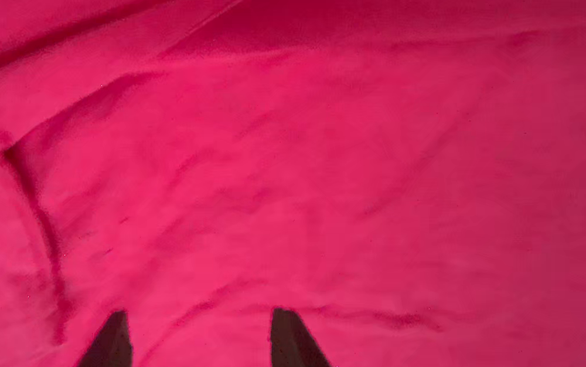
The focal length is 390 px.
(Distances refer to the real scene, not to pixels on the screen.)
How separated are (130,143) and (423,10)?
0.145 meters

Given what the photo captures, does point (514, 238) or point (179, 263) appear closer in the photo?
point (179, 263)

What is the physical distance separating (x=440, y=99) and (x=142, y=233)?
0.156 meters

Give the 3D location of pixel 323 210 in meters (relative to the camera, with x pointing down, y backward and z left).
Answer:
(0.011, -0.209, -0.013)

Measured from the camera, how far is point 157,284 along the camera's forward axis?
0.687ft

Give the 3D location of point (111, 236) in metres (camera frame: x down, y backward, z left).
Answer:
(0.026, -0.196, 0.094)

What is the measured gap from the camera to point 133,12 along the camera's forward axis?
160mm

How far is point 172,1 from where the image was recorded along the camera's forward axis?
16.0 cm

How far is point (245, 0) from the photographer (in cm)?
16.4

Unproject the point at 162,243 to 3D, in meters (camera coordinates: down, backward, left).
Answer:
(0.029, -0.202, 0.068)

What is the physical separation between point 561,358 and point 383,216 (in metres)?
0.121

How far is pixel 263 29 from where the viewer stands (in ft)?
0.561

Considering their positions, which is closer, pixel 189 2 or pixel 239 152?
pixel 189 2

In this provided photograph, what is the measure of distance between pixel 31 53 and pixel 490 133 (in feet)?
0.716

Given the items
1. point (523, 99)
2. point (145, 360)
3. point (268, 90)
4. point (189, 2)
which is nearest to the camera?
point (189, 2)

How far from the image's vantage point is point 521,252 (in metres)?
0.232

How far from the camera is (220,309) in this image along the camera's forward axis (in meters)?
0.220

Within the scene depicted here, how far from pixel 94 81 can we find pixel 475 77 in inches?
6.95

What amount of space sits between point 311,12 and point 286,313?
0.122 m

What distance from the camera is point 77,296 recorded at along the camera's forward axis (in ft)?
0.672

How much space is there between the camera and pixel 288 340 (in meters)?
0.091

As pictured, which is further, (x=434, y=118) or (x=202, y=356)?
(x=202, y=356)

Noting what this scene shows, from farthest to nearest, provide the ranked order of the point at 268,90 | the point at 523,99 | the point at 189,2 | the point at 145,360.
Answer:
the point at 145,360 → the point at 523,99 → the point at 268,90 → the point at 189,2
